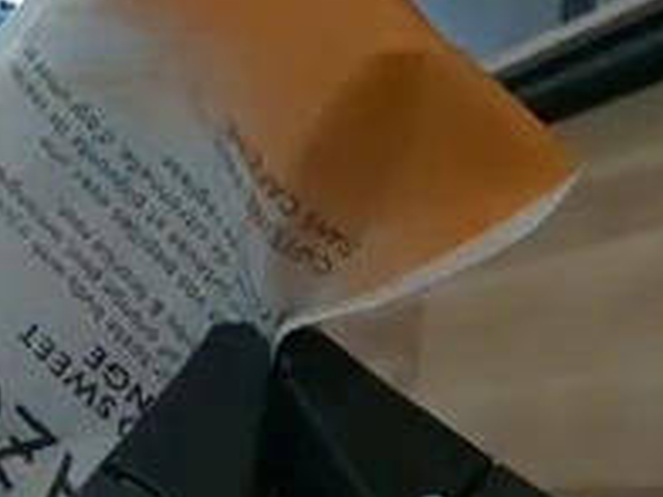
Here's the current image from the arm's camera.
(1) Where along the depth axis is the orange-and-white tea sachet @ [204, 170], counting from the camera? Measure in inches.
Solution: 4.4 inches
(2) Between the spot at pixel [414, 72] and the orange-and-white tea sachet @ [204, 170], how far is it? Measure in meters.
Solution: 0.023 meters
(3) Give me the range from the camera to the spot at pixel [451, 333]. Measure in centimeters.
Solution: 44.0 centimeters
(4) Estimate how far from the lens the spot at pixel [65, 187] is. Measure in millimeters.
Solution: 117 millimeters
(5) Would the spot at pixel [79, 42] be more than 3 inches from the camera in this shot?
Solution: yes
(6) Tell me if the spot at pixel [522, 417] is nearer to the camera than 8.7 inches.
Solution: no
